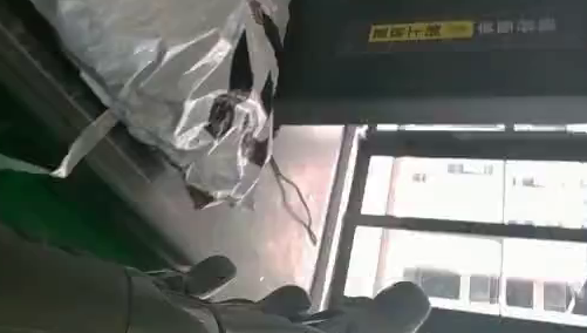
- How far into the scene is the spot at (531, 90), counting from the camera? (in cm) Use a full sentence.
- From the lens, the spot at (531, 90) is about 38.9 cm away.
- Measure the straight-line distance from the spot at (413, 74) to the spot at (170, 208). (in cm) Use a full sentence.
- A string stretched from the spot at (413, 74) to the spot at (170, 208) would measure 22.7 cm.
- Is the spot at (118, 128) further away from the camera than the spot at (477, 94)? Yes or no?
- no
